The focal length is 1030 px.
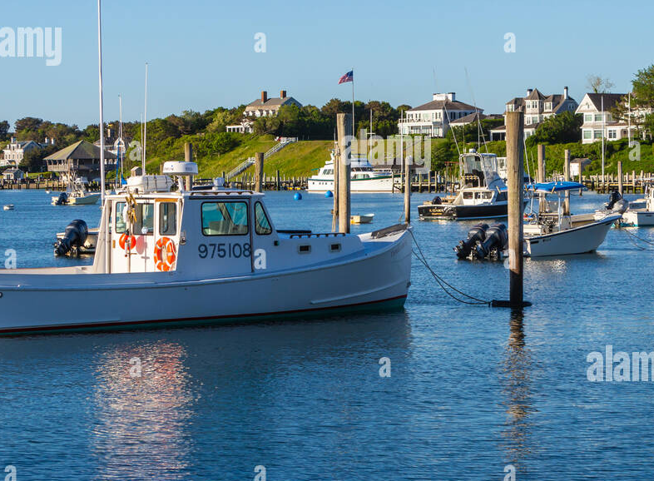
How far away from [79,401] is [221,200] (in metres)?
6.96

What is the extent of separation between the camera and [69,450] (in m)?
14.8

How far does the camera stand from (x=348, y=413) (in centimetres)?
1672

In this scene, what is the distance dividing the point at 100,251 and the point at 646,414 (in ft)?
44.2

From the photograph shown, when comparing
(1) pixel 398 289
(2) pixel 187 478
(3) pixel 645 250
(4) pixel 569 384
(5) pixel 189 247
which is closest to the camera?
(2) pixel 187 478

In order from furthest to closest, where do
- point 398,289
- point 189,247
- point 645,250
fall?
point 645,250 > point 398,289 > point 189,247

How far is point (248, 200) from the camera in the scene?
77.7 ft

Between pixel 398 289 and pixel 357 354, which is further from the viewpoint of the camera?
pixel 398 289

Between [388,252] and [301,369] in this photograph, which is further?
[388,252]

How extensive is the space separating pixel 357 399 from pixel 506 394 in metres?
2.61

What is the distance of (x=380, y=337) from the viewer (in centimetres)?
2368

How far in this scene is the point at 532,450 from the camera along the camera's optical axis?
1437 centimetres

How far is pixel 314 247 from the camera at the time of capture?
2499 cm

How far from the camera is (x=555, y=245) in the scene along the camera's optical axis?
144ft

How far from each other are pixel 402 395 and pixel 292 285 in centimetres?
694

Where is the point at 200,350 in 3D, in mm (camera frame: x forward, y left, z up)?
(21840, 2642, -2297)

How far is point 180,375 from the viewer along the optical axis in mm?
19616

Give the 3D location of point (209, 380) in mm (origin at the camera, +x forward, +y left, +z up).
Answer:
(19256, 2158, -2575)

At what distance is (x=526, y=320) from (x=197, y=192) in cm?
915

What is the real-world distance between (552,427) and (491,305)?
1321cm

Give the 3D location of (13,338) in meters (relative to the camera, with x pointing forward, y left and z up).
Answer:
(22.69, 6.72, -2.09)

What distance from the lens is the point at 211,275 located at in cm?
2344
